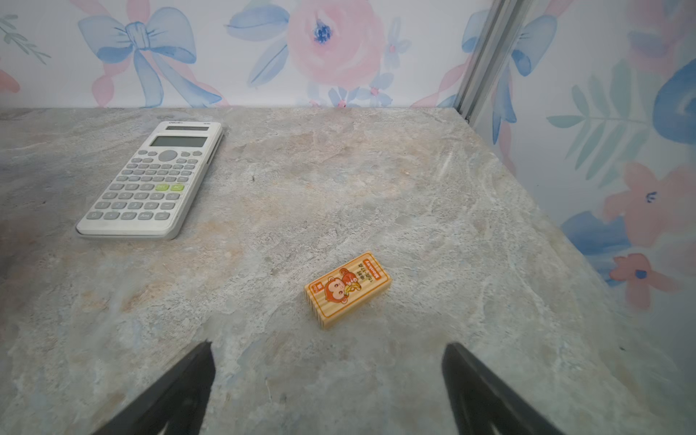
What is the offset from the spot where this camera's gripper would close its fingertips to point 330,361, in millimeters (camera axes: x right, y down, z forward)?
(2, 38, 66)

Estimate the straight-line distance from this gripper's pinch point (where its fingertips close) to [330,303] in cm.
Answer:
7.6

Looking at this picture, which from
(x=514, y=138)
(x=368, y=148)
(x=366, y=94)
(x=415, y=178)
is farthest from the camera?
(x=366, y=94)

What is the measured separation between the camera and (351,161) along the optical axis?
299mm

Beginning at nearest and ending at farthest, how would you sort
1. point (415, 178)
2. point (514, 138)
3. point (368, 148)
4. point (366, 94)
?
point (415, 178) → point (368, 148) → point (514, 138) → point (366, 94)

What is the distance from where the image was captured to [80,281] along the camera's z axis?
0.187 metres

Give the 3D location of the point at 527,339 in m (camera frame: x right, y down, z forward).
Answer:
(0.142, 0.082, 0.174)

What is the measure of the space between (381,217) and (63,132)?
1.350 ft

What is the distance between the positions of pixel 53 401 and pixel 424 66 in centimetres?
52.2

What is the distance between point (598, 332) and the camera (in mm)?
180

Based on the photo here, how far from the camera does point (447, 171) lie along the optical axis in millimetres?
294

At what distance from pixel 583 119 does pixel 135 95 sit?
0.601 metres

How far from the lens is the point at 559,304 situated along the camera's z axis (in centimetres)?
19.2

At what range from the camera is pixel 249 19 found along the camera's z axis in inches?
13.19

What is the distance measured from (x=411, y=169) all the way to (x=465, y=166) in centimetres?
7.1

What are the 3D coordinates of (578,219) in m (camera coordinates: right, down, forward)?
(0.283, 0.002, 0.277)

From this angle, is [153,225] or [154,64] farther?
[154,64]

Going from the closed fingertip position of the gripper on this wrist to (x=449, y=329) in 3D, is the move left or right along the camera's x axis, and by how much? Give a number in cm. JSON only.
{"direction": "right", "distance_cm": 8.8}

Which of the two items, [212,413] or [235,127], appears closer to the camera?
[212,413]

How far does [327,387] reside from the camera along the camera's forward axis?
151 mm

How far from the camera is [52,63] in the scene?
13.58 inches

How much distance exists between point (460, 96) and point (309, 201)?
354 mm

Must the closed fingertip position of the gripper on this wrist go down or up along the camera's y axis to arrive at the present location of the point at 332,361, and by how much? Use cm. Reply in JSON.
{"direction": "down", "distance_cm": 3.8}

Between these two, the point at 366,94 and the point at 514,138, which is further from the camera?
the point at 366,94

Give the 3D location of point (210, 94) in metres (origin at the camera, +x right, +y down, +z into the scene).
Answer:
(-0.192, -0.187, 0.394)

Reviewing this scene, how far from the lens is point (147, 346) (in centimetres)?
16.1

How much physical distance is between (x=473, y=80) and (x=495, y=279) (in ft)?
1.100
